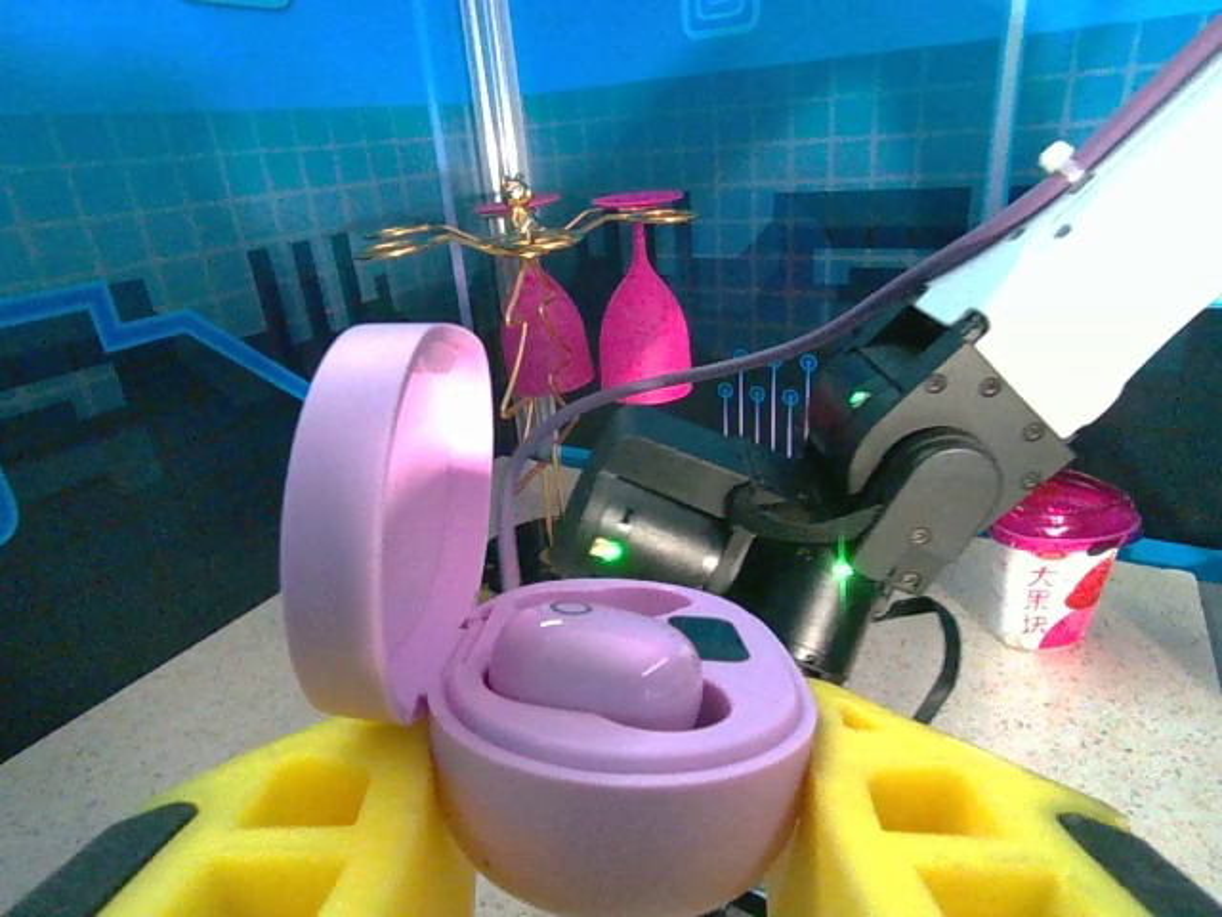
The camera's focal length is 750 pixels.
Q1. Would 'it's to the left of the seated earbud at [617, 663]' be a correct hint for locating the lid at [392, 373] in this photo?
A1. yes

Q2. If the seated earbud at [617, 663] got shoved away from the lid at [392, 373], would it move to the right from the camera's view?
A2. yes

